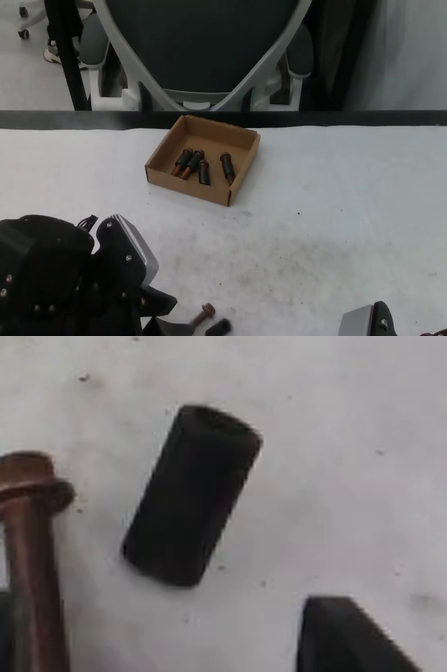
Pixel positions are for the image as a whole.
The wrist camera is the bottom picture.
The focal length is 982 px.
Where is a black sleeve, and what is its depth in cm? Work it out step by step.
Position in the image: (192, 494)
Edges: (153, 578), (227, 412)
Size in the image = sqrt((227 - 153)^2 + (578 - 412)^2) = 182 px
Actual size: about 3.8 cm
Distance from the camera = focal length * actual size / size in the image = 982 * 3.8 / 182 = 20.5 cm
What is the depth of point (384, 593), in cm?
20.7
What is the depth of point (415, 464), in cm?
22.3
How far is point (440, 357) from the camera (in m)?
0.237
